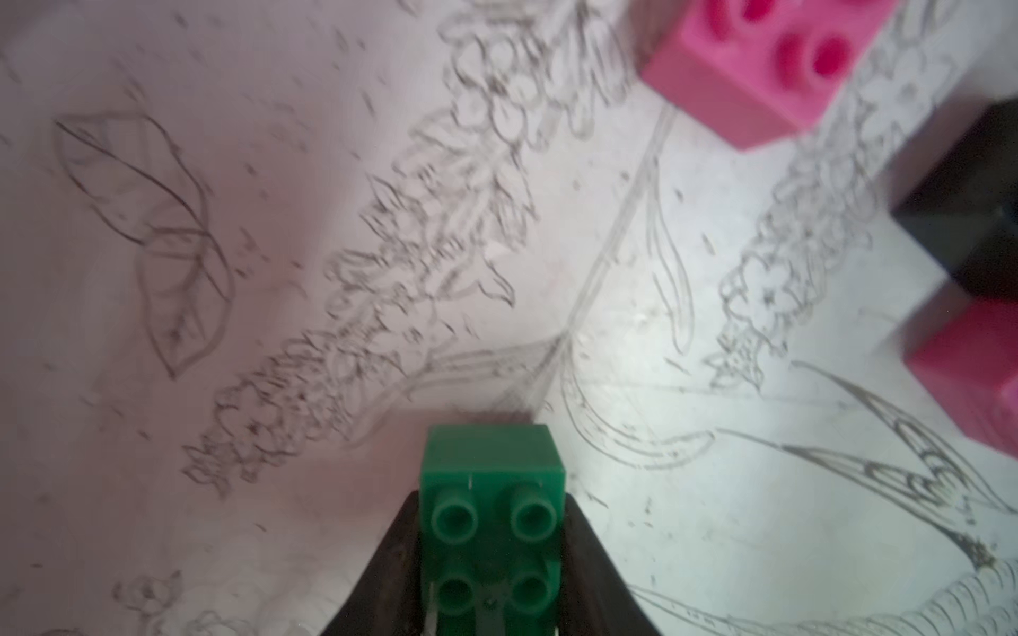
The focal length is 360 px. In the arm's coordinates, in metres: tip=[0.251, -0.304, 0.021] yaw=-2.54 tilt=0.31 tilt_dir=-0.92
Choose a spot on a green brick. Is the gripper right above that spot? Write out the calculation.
Green brick: at (492, 474)
Where the gripper would land: (493, 513)
Error right in the image ≈ -0.001 m
Error up in the image ≈ 0.022 m
Image right, in the arm's axes = (cos(yaw), sin(yaw)) = (cos(-2.54), sin(-2.54)) = (-0.824, -0.566)
Image up, in the arm's axes = (-sin(yaw), cos(yaw)) = (0.566, -0.824)
Move = error right × image right + error up × image up = -0.001 × (-0.824, -0.566) + 0.022 × (0.566, -0.824) = (0.013, -0.018) m
Goal = tip + move = (0.251, -0.304) + (0.013, -0.018) = (0.264, -0.322) m
Distance to move = √(0.013² + (-0.018)²) = 0.022 m
Lined up (within 0.02 m)? 0.022 ≥ 0.02, so no
